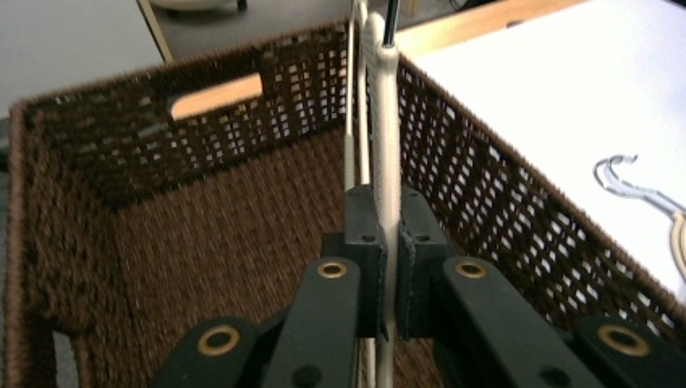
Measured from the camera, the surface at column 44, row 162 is 8.8 in away.
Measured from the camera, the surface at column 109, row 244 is 10.8 in away.
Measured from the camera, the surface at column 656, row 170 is 14.4 in away.
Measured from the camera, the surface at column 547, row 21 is 21.4 in away.
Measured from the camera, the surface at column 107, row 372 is 7.7 in away.
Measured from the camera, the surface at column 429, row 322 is 3.2 in away.
